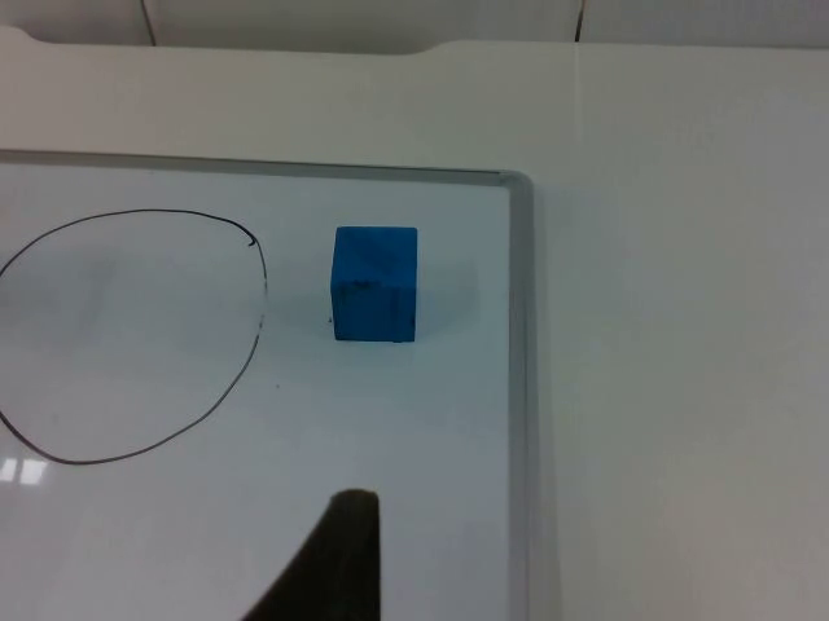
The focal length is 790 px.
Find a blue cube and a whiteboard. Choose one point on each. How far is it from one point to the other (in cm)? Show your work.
Blue cube: at (376, 258), depth ~ 45.0 cm
Whiteboard: at (131, 313), depth ~ 49.3 cm
Difference in the image plane ~ 15.7 cm
Depth difference = 49.3 - 45.0 = 4.3 cm
Total distance = sqrt(difference in the image plane**2 + depth difference**2) = sqrt(15.7**2 + 4.3**2) = 16.3 cm
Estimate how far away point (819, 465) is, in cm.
42.0
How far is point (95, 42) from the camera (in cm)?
76.7
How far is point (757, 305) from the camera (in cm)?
49.6
